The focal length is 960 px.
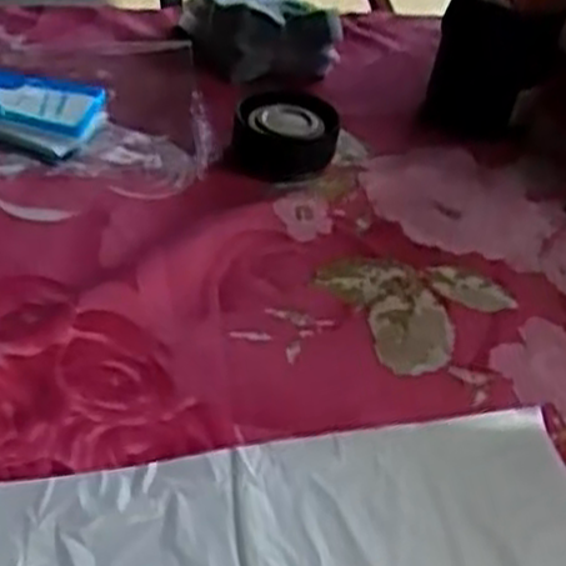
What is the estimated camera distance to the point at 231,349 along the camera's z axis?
49.4 cm

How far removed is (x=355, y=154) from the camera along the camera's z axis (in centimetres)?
63.9

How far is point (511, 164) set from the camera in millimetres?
654

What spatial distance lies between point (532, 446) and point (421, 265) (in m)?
0.144

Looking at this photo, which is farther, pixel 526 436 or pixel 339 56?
pixel 339 56

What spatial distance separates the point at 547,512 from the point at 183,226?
0.838 feet

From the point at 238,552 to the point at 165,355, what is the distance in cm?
12.7

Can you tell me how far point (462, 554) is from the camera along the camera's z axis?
0.412 m

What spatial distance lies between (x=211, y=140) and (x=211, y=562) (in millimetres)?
306

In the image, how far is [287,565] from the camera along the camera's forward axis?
1.291ft

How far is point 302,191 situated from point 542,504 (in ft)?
0.811

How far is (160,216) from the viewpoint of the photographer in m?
0.563

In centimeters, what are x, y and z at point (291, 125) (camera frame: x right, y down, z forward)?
(0.5, -9.7, 60.6)

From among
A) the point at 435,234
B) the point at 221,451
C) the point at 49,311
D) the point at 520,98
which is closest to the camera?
the point at 221,451

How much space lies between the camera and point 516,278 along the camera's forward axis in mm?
563

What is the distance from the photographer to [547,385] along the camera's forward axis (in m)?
0.501

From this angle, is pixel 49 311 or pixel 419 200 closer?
pixel 49 311

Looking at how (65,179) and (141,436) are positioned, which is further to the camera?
(65,179)

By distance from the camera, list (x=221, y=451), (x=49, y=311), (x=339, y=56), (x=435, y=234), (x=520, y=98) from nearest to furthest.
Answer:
(x=221, y=451), (x=49, y=311), (x=435, y=234), (x=520, y=98), (x=339, y=56)

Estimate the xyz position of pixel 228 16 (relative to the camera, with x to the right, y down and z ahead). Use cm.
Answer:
(-3.8, -18.1, 67.0)

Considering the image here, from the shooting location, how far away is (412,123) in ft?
2.280

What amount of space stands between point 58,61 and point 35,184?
5.62 inches

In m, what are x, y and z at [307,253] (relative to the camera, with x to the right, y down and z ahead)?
(0.014, -0.017, 0.557)
